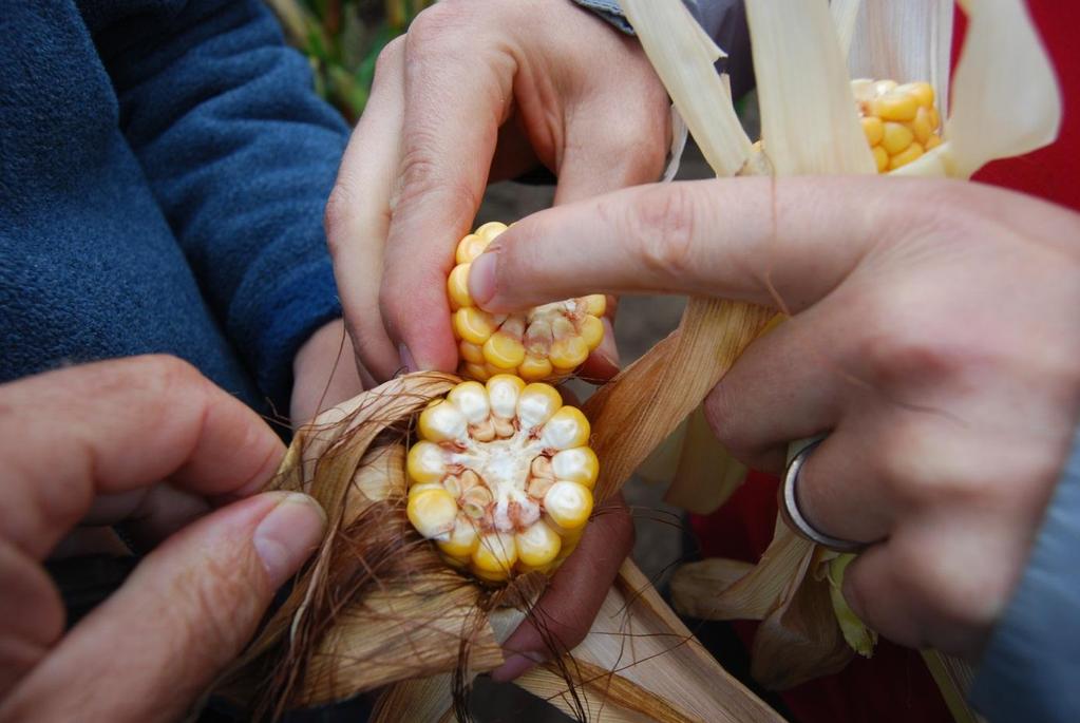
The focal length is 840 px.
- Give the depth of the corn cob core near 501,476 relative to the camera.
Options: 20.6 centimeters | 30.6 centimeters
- 20.6 centimeters
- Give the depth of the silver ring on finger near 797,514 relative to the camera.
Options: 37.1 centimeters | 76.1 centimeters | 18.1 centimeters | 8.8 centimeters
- 18.1 centimeters
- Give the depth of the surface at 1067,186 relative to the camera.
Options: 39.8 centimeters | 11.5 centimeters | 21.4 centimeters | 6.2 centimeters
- 21.4 centimeters
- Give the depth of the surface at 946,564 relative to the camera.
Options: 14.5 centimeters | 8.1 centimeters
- 14.5 centimeters
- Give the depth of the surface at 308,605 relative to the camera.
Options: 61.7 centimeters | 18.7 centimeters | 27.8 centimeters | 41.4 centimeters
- 18.7 centimeters
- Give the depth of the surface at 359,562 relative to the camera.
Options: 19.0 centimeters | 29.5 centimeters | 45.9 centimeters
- 19.0 centimeters
